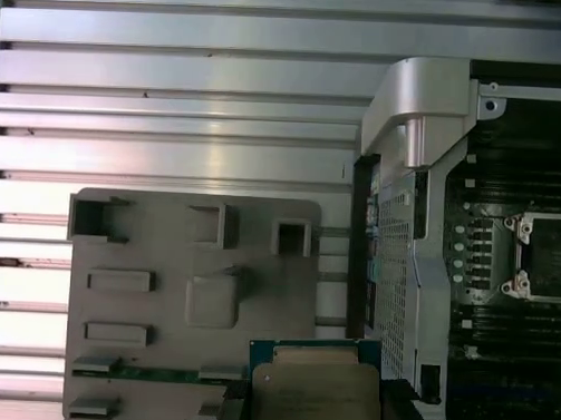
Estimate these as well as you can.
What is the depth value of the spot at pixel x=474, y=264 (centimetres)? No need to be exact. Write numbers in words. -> Thirty-seven centimetres
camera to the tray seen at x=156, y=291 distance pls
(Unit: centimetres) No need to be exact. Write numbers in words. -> Thirty-nine centimetres
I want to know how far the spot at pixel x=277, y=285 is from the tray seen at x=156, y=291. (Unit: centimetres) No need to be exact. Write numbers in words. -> Eleven centimetres
